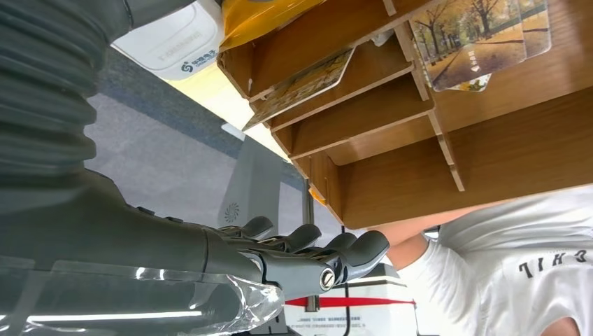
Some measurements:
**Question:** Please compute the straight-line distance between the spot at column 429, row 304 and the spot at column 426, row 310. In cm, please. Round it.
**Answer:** 2 cm

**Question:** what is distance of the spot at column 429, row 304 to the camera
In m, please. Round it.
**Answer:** 0.71 m

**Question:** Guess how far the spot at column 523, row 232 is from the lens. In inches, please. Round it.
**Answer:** 28 in

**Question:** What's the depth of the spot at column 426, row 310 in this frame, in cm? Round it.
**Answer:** 72 cm

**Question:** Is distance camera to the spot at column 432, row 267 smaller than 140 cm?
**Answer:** Yes

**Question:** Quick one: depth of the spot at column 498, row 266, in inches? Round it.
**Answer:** 28 in

